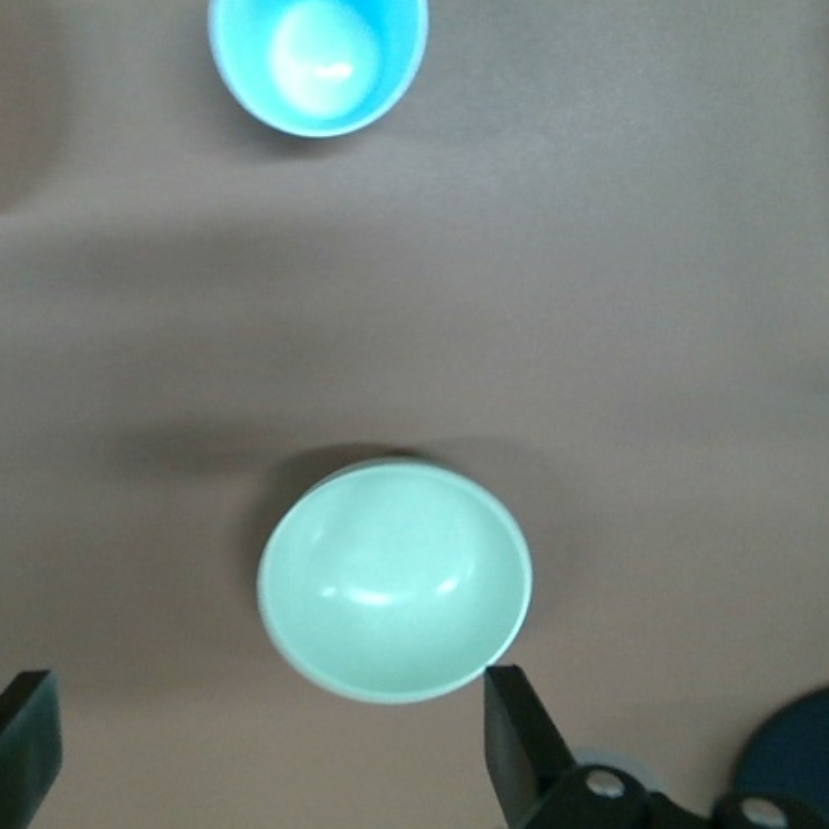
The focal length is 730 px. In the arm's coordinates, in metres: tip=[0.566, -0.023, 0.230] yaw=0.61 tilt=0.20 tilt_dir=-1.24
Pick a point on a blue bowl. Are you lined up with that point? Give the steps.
Blue bowl: pixel (398, 570)
Going straight down, the gripper lands at: (320, 394)
Offset right in the picture ≈ 0.043 m
Offset up in the picture ≈ -0.104 m
Picture right, in the arm's axes = (cos(yaw), sin(yaw)) = (cos(0.61), sin(0.61)) = (0.820, 0.573)
Picture up, in the arm's axes = (-sin(yaw), cos(yaw)) = (-0.573, 0.820)
Move = offset right · picture right + offset up · picture up = 0.043 · (0.820, 0.573) + (-0.104) · (-0.573, 0.820) = (0.095, -0.061) m
Goal = tip + move = (0.566, -0.023) + (0.095, -0.061) = (0.661, -0.084) m
Length of the move = √(0.095² + (-0.061)²) = 0.113 m
Lined up (within 0.02 m)? 0.113 ≥ 0.02, so no
